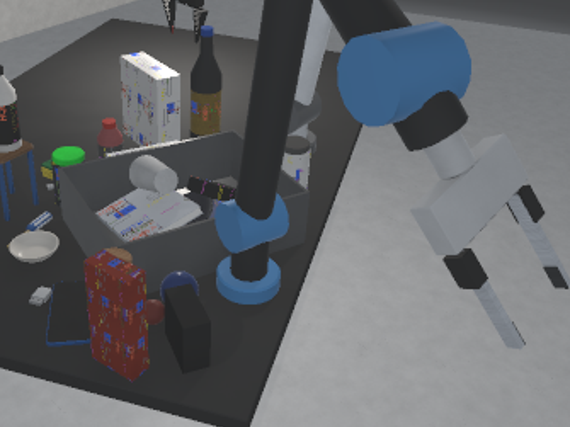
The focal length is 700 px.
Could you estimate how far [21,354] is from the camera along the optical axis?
1.118 m

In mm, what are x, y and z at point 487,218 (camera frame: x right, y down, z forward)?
(203, 4, 712)

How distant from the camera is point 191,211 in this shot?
1.310 meters

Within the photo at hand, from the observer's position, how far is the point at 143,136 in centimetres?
168.9

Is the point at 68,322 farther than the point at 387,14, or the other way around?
the point at 68,322

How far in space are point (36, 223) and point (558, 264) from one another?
1000mm

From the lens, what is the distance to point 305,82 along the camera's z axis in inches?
63.82

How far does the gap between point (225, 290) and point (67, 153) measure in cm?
45.8

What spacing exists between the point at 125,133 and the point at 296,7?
0.936m

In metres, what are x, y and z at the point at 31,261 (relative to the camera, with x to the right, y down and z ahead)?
(-0.468, 0.087, 1.288)

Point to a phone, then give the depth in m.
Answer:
[68, 315], 1.188 m

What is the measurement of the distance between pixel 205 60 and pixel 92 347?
2.529ft

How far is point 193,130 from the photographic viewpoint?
171.0cm

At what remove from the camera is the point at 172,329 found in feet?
3.683

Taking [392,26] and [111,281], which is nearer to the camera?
[392,26]

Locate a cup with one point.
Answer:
(152, 176)

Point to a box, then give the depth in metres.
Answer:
(118, 313), 1.028 metres

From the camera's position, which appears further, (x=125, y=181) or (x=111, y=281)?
(x=125, y=181)

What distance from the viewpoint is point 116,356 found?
1.081m

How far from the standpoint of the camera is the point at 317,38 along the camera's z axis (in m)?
1.552
